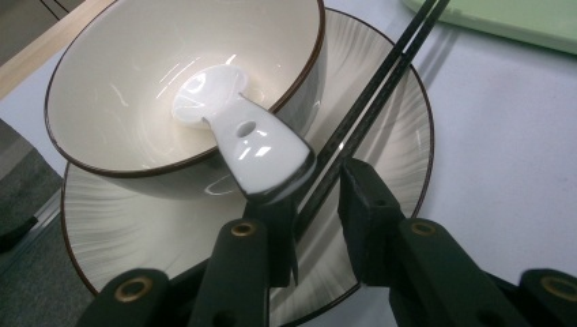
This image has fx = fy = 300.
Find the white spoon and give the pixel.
(234,130)
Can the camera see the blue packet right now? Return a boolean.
false
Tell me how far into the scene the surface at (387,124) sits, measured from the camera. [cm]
14.8
